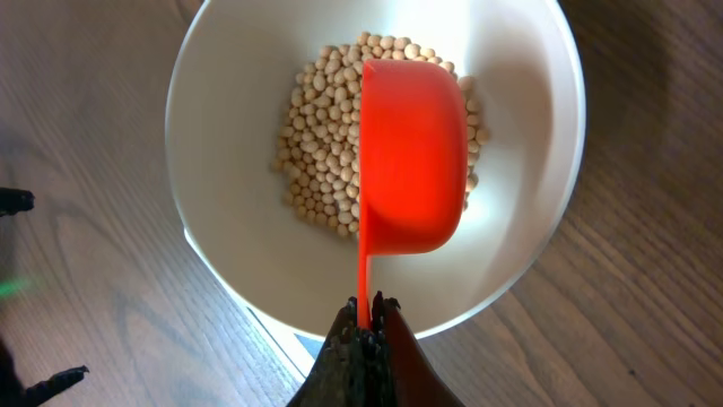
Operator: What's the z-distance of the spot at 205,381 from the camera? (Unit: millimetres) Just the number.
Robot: 293
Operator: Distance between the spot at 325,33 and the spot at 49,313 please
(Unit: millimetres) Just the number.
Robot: 372
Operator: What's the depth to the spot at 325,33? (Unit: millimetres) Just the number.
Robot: 193
